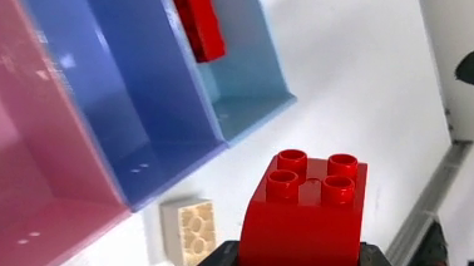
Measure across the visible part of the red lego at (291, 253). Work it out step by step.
True size ~ 3.1 cm
Edges: (239, 250), (357, 259)
Apparent size = sqrt((357 - 239)**2 + (259 - 250)**2) = 118 px
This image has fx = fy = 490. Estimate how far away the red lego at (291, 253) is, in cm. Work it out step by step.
Distance from the camera = focal length * true size / apparent size = 490 * 3.1 / 118 = 12.9 cm
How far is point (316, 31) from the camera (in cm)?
48.1
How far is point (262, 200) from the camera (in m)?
0.140
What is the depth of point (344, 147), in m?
0.532
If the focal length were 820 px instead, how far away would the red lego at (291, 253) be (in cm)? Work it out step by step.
Distance from the camera = focal length * true size / apparent size = 820 * 3.1 / 118 = 21.5 cm
